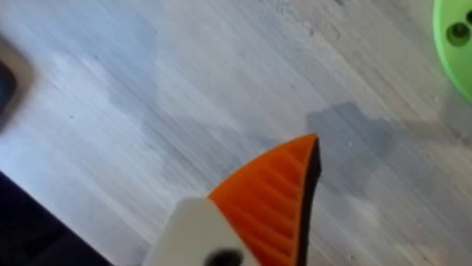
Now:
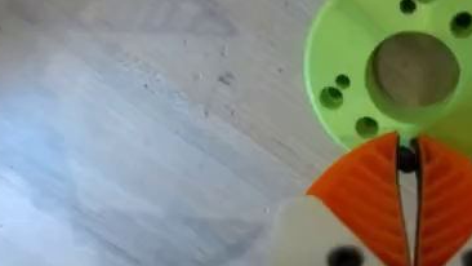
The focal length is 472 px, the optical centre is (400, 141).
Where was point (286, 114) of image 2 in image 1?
[394, 45]
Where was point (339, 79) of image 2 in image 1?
[471, 14]
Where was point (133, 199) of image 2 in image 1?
[213, 110]
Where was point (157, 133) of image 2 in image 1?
[256, 45]
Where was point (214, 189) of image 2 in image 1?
[300, 112]
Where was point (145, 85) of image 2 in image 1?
out of view
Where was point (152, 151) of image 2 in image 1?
[246, 63]
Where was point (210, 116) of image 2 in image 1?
[315, 36]
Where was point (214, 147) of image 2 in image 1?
[311, 69]
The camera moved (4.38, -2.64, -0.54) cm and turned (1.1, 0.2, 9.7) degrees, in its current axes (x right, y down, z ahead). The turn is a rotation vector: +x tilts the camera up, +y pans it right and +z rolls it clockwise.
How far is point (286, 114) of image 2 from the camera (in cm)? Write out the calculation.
Same point in image 1: (394, 45)
Lens distortion: small
Corrected for the turn = (394, 45) rotated by (-1.1, -0.2, -9.7) degrees = (377, 57)
Disparity in x = 377 − 286 = 91 px
Pixels from centre = 377 − 400 = -23 px
Depth = (focal length × move right − pixels from centre × move ahead) ÷ disparity = (472 × 4.38 − (-23) × (-0.54)) ÷ 91 = (2067.36 − 12.42) ÷ 91 = 2054.94 ÷ 91 = 22.6 cm
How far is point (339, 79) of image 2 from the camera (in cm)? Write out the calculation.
Same point in image 1: (471, 14)
Lens distortion: small
Corrected for the turn = (471, 14) rotated by (-1.1, -0.2, -9.7) degrees = (447, 14)
Disparity in x = 447 − 339 = 108 px
Pixels from centre = 447 − 400 = 47 px
Depth = (focal length × move right − pixels from centre × move ahead) ÷ disparity = (472 × 4.38 − 47 × (-0.54)) ÷ 108 = (2067.36 − (-25.38)) ÷ 108 = 2092.74 ÷ 108 = 19.4 cm
